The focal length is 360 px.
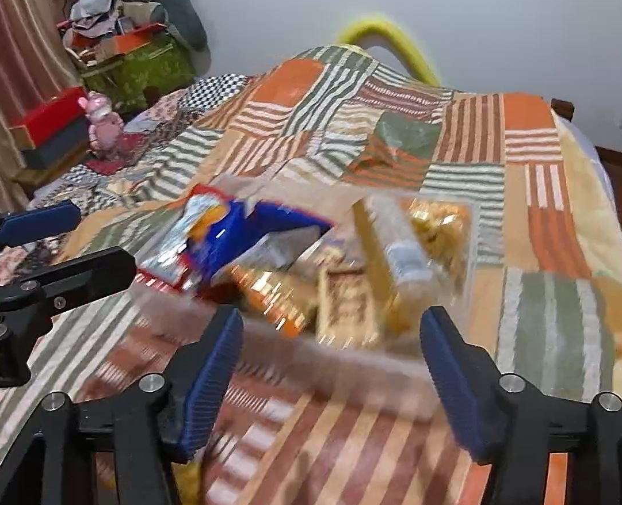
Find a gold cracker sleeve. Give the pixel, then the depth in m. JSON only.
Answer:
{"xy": [380, 249], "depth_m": 0.222}

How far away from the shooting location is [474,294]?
0.902 feet

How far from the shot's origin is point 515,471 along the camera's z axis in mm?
51

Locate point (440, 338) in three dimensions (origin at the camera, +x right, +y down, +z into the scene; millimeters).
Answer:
(39, 26, 101)

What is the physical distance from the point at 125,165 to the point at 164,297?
2.800 feet

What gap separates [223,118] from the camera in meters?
0.701

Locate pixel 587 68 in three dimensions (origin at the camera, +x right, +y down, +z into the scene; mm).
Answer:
(1204, -786, 1039)

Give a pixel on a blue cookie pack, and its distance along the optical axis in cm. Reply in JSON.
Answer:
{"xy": [254, 232], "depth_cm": 22.4}

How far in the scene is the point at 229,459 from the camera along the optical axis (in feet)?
0.675

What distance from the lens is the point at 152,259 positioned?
273 millimetres

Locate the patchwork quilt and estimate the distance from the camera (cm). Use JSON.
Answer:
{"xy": [541, 191], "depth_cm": 42.1}

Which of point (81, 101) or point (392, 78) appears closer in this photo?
point (392, 78)

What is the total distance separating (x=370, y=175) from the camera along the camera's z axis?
528 mm

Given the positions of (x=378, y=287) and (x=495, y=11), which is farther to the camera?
(x=495, y=11)

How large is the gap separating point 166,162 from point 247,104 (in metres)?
0.217

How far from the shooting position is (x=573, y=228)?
35.7 cm

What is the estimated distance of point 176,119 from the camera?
1048 mm

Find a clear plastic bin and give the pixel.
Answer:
(443, 260)

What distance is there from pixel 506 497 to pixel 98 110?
1240mm

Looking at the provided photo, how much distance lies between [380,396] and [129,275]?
160 millimetres

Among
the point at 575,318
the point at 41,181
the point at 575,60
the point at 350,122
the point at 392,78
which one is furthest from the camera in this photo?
the point at 575,60
